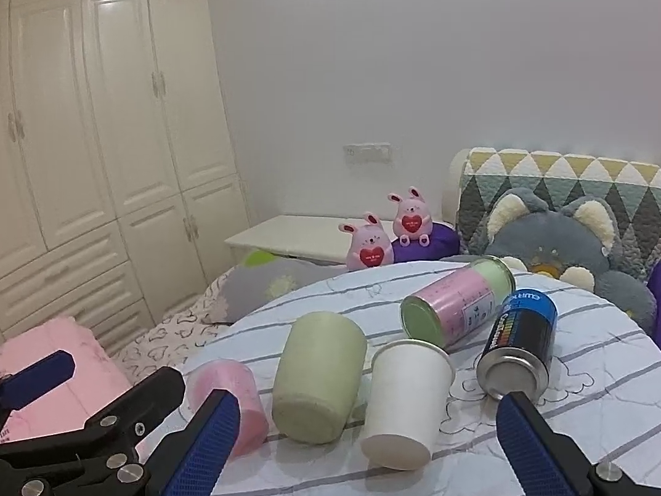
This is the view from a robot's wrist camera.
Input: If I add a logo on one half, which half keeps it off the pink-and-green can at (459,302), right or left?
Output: left
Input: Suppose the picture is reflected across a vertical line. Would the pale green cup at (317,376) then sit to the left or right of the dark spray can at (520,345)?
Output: right
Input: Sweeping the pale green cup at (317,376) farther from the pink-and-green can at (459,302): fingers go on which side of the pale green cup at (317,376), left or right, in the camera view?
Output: right
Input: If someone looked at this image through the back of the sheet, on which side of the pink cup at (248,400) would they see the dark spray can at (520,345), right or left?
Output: left
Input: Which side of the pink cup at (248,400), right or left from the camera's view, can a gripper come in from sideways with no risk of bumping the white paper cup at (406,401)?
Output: left
